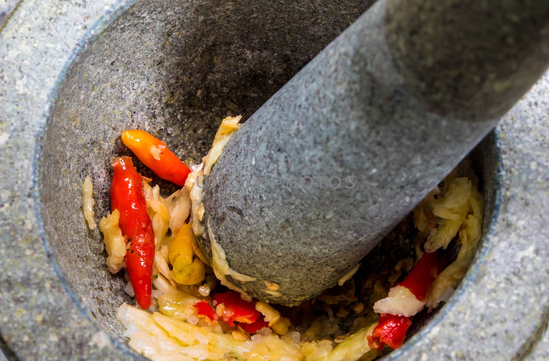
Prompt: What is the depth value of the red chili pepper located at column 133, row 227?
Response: Looks like 20 centimeters.

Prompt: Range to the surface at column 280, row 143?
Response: Close to 17 centimeters.

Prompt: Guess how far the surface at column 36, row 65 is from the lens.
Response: 17 centimeters, roughly.

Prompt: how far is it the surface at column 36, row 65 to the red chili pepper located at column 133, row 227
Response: ~5 centimeters

